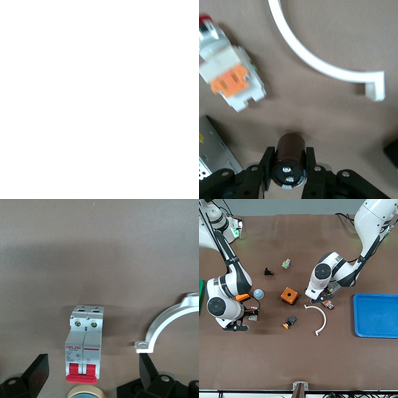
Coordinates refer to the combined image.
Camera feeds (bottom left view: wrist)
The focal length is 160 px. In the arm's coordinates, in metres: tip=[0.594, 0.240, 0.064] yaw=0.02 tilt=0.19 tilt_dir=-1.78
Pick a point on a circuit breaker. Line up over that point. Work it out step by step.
Circuit breaker: pixel (84, 343)
Going straight down, the gripper lands at: (93, 355)
Gap right in the image ≈ -0.009 m
Gap up in the image ≈ 0.013 m
Image right, in the arm's axes = (cos(yaw), sin(yaw)) = (cos(0.02), sin(0.02)) = (1.000, 0.020)
Image up, in the arm's axes = (-sin(yaw), cos(yaw)) = (-0.020, 1.000)
Move = gap right * image right + gap up * image up = -0.009 * (1.000, 0.020) + 0.013 * (-0.020, 1.000) = (-0.009, 0.013) m
New position = tip + move = (0.594, 0.240) + (-0.009, 0.013) = (0.585, 0.253) m
Length of the move = sqrt((-0.009)^2 + 0.013^2) = 0.016 m
Already lined up (within 0.02 m)? 0.016 < 0.02, so yes
